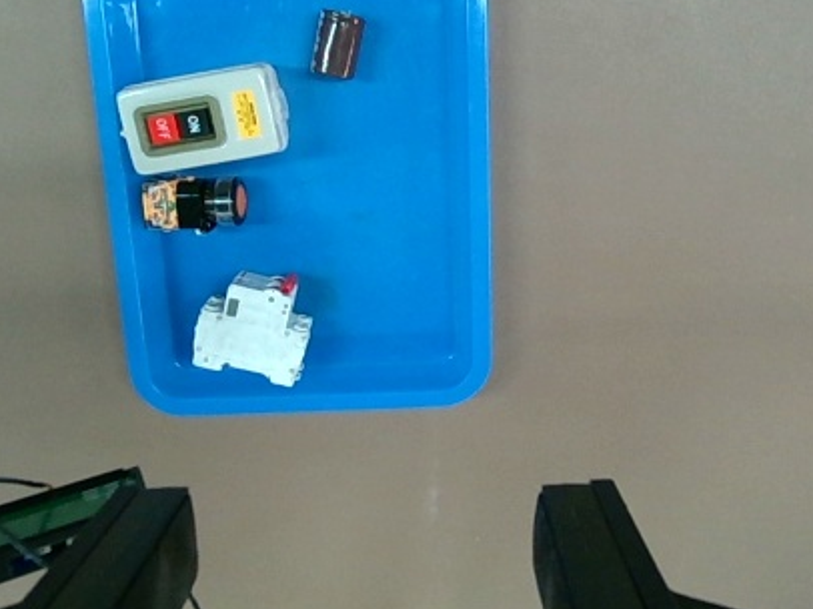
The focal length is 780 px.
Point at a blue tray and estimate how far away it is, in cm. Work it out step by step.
Location: (371, 205)
Endpoints: (105, 180), (487, 167)
Span in pixels = √((487 − 105)² + (180 − 167)²) = 382 px
True span ≈ 26.1 cm
Distance = focal length × true span ÷ span in pixels = 780 × 26.1 ÷ 382 = 53.3 cm
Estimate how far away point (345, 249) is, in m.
0.574
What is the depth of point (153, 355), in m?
0.564
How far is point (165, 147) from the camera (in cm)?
50.0
